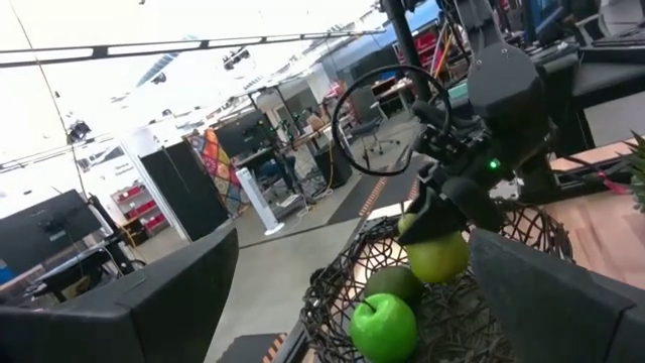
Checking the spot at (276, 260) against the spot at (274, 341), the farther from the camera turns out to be the spot at (276, 260).
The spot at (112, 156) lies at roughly 4.90 m from the camera.
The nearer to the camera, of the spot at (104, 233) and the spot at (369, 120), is the spot at (104, 233).
